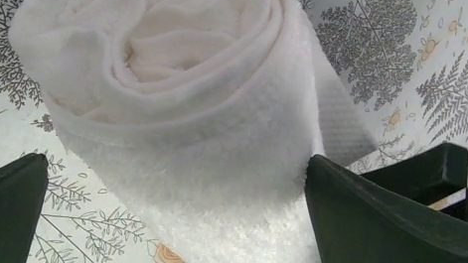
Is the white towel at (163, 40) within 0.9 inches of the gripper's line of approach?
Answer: Nope.
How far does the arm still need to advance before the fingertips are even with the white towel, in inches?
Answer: Projected onto the approach axis, the distance from the fingertips to the white towel comes to 1.0 inches.
